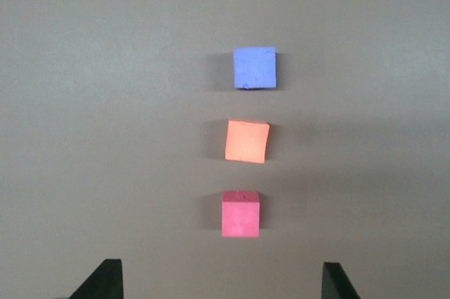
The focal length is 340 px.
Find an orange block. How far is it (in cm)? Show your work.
Position in the image: (246, 138)
Edge pixels: (245, 160), (249, 120)
Apparent span = sqrt((249 - 245)**2 + (160 - 120)**2) = 40 px
Physical span ~ 6.3 cm
Distance from the camera = focal length * physical span / apparent span = 340 * 6.3 / 40 = 53.5 cm
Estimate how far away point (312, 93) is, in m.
0.57
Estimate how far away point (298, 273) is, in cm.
62.6
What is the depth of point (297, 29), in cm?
55.3
